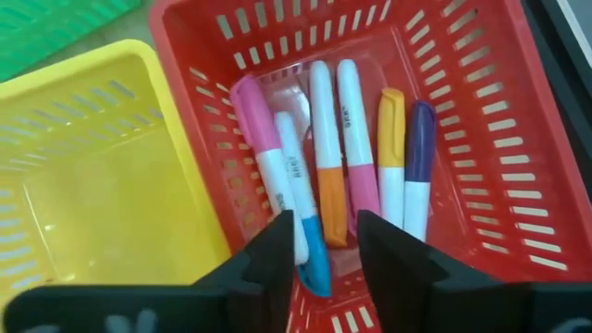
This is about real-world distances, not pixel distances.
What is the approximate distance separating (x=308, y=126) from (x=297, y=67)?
30mm

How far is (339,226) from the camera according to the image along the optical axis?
0.137 m

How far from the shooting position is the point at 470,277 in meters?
0.060

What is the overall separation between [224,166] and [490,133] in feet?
0.341

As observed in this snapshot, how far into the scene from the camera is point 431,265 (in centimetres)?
6.5

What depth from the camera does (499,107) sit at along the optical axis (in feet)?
0.366

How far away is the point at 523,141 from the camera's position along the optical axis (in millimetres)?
107

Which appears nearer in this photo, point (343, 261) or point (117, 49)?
point (117, 49)

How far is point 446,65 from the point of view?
0.129 metres

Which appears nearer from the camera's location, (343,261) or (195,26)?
(195,26)

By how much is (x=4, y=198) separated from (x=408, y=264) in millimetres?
177

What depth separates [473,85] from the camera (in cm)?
11.9

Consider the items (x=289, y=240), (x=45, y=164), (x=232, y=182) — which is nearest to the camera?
(x=289, y=240)

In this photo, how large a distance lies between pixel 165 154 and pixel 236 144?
0.044 m

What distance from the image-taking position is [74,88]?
9.7 centimetres

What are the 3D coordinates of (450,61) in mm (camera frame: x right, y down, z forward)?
(65, -45, 125)

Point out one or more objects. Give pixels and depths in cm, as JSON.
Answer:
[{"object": "red bin", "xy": [185, 27], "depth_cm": 10.1}]

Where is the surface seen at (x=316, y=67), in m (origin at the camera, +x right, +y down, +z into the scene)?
(0.009, -0.048, 0.142)
